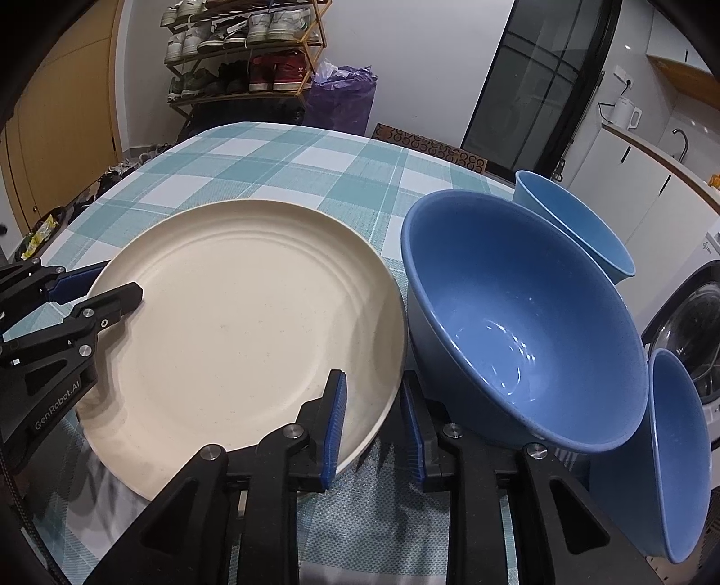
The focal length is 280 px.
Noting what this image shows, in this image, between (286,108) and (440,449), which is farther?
(286,108)

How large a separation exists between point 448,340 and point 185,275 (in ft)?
0.576

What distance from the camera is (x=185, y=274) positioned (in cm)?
16.0

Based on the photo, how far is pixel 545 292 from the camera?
18.3cm

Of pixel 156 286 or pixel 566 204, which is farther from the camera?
pixel 566 204

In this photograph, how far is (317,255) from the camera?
183mm

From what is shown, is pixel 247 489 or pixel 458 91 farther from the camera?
pixel 458 91

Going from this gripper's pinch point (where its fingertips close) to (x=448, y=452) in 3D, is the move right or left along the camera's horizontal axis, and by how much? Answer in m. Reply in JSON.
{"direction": "right", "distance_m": 0.020}

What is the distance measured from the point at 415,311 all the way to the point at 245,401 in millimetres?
97

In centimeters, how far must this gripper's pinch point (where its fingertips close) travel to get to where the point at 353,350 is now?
2.7

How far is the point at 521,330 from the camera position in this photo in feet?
0.619

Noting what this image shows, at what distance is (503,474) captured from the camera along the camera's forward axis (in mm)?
61

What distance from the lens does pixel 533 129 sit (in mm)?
1292

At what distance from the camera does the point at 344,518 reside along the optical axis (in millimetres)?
111

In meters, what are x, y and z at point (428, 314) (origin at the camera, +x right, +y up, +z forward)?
(0.018, -0.001, 0.087)

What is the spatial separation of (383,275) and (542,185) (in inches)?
10.43

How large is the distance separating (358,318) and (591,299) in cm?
16.8

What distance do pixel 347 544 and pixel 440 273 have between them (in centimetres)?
16.8

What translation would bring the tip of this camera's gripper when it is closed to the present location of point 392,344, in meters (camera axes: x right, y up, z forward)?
(0.009, 0.020, 0.006)

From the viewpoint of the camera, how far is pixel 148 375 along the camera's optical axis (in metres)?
0.118

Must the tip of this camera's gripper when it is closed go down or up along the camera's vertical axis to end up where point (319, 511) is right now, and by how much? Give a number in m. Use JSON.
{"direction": "down", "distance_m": 0.064}

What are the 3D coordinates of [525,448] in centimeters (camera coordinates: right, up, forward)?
(4.3, -3.9, 6.3)

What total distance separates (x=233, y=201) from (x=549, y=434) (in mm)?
227

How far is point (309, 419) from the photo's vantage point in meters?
0.085

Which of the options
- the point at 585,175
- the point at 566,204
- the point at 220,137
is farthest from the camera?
the point at 585,175

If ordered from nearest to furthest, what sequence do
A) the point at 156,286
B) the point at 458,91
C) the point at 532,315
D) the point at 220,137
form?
the point at 156,286 → the point at 532,315 → the point at 220,137 → the point at 458,91

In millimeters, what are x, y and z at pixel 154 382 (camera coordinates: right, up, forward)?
(-124, -40, 117)
